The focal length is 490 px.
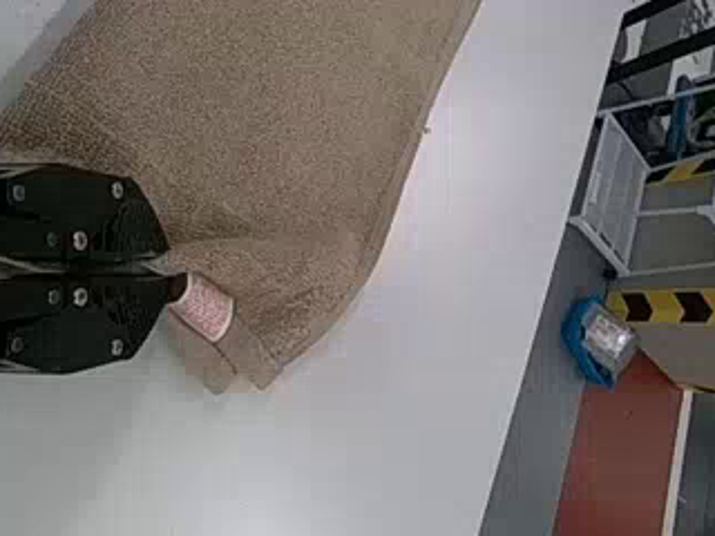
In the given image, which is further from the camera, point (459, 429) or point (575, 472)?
point (575, 472)

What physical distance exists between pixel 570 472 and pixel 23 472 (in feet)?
6.55

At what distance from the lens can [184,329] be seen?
0.20 meters

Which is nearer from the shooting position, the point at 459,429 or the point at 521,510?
the point at 459,429

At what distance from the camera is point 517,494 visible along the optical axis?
1620mm

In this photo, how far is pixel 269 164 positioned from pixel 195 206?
44mm

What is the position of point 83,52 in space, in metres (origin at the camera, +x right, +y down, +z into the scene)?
(-0.106, -0.083, 0.179)

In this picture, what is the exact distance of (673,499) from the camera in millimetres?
2317

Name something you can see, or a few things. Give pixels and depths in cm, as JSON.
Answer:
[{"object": "towel", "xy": [271, 123], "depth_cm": 23.0}, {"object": "pinkish label", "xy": [204, 307], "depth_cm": 18.9}]

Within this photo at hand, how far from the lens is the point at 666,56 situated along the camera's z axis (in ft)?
6.17

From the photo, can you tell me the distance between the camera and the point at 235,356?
0.673ft

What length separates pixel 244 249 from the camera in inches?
8.40

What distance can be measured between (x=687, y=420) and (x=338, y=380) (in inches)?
111.99

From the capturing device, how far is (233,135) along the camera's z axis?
0.22m

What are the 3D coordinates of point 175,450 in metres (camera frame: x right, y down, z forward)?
(-0.076, 0.076, 0.198)

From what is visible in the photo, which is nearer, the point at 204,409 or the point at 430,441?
the point at 204,409

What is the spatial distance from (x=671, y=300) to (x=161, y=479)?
2.10m

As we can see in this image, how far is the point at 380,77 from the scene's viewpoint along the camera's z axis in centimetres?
27.5
